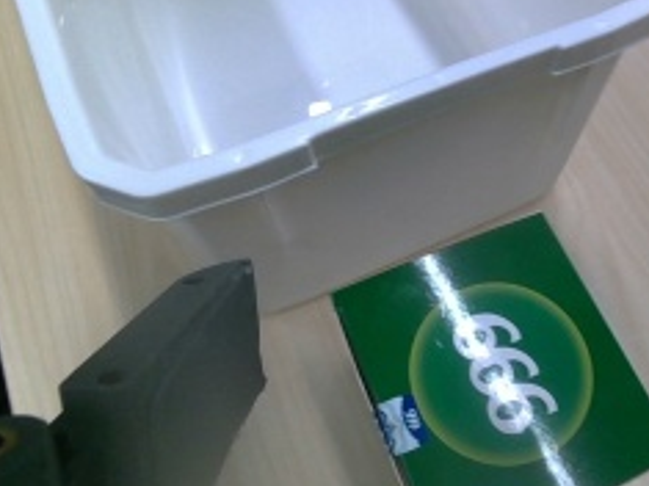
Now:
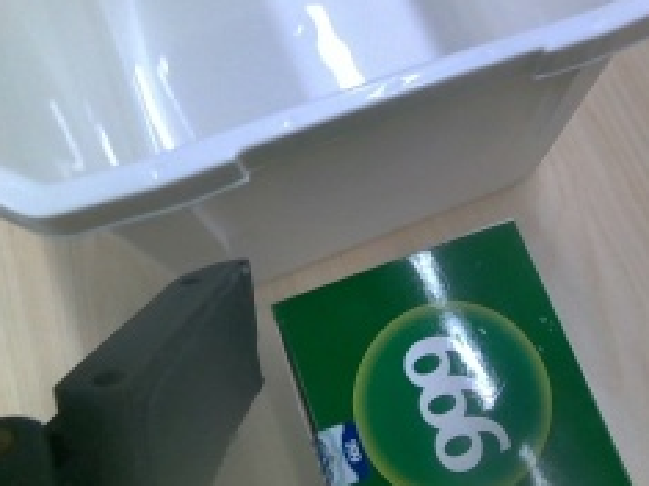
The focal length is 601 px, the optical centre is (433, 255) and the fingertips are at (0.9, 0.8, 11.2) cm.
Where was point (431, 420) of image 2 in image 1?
[482, 388]
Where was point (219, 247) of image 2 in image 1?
[278, 249]
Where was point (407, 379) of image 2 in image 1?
[457, 352]
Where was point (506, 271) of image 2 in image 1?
[542, 257]
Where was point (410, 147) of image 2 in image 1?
[448, 148]
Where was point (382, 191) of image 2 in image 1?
[422, 197]
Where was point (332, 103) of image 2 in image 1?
[387, 97]
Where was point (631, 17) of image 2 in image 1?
[631, 18]
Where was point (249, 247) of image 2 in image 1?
[304, 252]
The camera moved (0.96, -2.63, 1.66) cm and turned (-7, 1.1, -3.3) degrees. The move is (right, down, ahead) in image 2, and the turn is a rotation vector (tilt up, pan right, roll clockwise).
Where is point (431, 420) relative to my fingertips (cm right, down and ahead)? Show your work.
In image 1: (482, 388)
Lens distortion: small
With the camera's turn undone = (482, 388) rotated by (7, -1.1, 3.3) degrees = (464, 315)
Shift in y = 315 − 420 = -105 px
Pixels from centre = 315 − 255 = 60 px
Depth = (focal length × move down − pixels from centre × move ahead) ÷ shift = (601 × (-2.63) − 60 × 1.66) ÷ (-105) = (-1580.63 − 99.6) ÷ (-105) = -1680.23 ÷ (-105) = 16.0 cm
Right of the camera = (x − centre x) × depth ÷ focal length = (431 − 433) × 16.0 ÷ 601 = -0.1 cm
Down from the camera = (y − centre y) × depth ÷ focal length = (420 − 255) × 16.0 ÷ 601 = 4.4 cm
From the fingertips = (right, down, depth) − fingertips = (-0.1, 4.4, 16.0) − (0.9, 0.8, 11.2) = (-1.0, 3.6, 4.8) cm
If I closed now, would that point be between the fingertips? no
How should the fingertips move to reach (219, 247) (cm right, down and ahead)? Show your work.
In image 1: (278, 249)
Lens distortion: small
With the camera's turn undone = (278, 249) rotated by (7, -1.1, 3.3) degrees = (267, 165)
Shift in y = 165 − 247 = -82 px
Pixels from centre = 165 − 255 = -90 px
Depth = (focal length × move down − pixels from centre × move ahead) ÷ shift = (601 × (-2.63) − (-90) × 1.66) ÷ (-82) = (-1580.63 − (-149.4)) ÷ (-82) = -1431.23 ÷ (-82) = 17.5 cm
Right of the camera = (x − centre x) × depth ÷ focal length = (219 − 433) × 17.5 ÷ 601 = -6.2 cm
Down from the camera = (y − centre y) × depth ÷ focal length = (247 − 255) × 17.5 ÷ 601 = -0.2 cm
From the fingertips = (right, down, depth) − fingertips = (-6.2, -0.2, 17.5) − (0.9, 0.8, 11.2) = (-7.1, -1.0, 6.3) cm
If I closed now, would that point be between the fingertips? no
